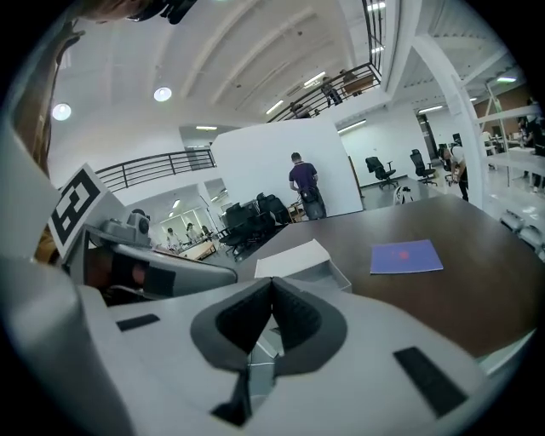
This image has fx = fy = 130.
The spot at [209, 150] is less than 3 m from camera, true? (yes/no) no
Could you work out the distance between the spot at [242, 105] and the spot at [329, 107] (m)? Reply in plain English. A straight line from the spot at [242, 105] to the spot at [329, 107] would be 5.00 m long.
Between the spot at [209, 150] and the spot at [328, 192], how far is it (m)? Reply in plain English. The direct distance between the spot at [328, 192] and the spot at [209, 150] works out to 4.80 m.
